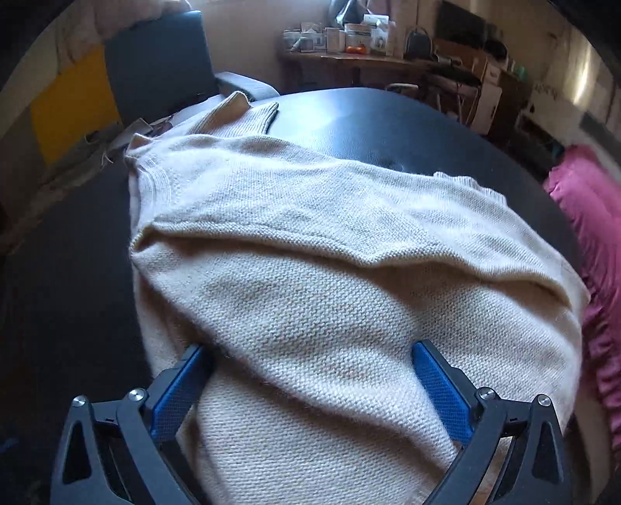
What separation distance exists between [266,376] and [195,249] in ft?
0.243

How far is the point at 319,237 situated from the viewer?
0.113 meters

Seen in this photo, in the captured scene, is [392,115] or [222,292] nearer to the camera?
[222,292]

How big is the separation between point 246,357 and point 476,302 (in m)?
0.117

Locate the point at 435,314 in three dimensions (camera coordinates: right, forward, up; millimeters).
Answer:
(64, 109, -21)

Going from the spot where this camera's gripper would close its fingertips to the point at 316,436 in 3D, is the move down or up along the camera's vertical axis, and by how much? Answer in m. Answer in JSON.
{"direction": "down", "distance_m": 0.028}

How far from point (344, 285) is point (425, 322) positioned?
0.047 meters

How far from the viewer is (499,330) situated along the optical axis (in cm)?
9.5

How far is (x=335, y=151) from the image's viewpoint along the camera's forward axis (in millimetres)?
234

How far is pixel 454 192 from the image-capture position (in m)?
0.158

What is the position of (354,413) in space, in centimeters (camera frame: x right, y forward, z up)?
(1.7, 7.6, -5.1)

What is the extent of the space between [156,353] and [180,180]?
0.128 m

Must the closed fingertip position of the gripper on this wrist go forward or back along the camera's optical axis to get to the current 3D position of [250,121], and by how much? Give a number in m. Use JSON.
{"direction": "forward", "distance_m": 0.137}

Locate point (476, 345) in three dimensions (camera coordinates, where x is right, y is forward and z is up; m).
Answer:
(0.087, 0.098, -0.038)

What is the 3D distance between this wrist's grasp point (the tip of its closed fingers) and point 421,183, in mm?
147

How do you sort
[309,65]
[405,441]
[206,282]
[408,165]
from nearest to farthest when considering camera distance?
[405,441]
[206,282]
[408,165]
[309,65]

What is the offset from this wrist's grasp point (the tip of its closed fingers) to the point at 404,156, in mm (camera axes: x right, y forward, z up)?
(107, 102, 167)

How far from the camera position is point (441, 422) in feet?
0.228

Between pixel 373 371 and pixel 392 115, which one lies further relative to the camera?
pixel 392 115

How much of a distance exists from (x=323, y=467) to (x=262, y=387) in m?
0.043

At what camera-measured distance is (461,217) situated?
0.470 feet

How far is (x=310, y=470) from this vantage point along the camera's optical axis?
7.1 centimetres

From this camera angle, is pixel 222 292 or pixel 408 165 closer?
pixel 222 292

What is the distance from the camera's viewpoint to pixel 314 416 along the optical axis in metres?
0.082

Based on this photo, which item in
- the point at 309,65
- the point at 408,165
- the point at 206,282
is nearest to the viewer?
the point at 206,282

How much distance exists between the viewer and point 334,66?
67.1 cm
